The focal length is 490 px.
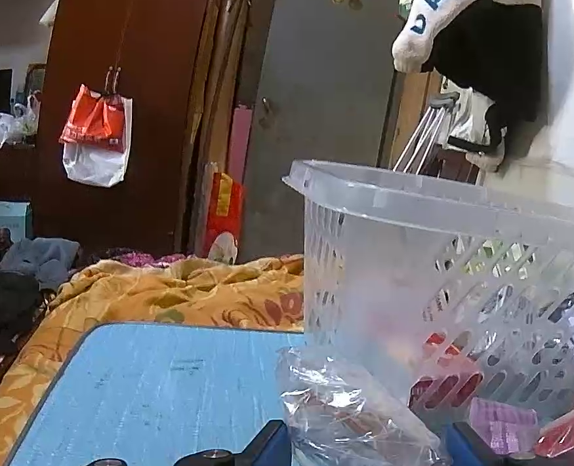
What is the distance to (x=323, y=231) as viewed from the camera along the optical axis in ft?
0.884

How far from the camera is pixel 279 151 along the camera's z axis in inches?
105.07

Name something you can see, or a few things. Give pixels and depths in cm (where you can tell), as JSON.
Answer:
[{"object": "blue table", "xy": [158, 381], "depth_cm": 27.4}, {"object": "clear plastic bag", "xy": [361, 440]}, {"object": "orange blanket", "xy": [171, 290], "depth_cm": 112.3}, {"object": "clear plastic basket", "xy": [473, 276]}]

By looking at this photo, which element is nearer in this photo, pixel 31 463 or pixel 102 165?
pixel 31 463

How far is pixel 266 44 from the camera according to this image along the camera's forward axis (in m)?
2.536

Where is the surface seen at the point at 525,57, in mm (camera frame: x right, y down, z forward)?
(670, -552, 1265)

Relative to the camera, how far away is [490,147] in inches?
54.00

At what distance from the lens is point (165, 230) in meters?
2.361

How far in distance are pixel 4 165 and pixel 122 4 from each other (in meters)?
0.955

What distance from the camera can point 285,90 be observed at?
2605 mm

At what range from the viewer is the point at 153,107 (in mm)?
2243

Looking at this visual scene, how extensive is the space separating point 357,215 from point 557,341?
14.5 centimetres

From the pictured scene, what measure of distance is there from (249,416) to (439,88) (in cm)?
228.2

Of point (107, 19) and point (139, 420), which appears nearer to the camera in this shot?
point (139, 420)

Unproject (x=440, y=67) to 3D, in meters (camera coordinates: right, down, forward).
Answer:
(0.400, -0.470, 1.250)

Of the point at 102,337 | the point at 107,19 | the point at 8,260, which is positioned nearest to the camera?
the point at 102,337

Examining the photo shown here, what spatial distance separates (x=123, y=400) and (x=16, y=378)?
61.6 cm

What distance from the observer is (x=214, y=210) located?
252.5 cm
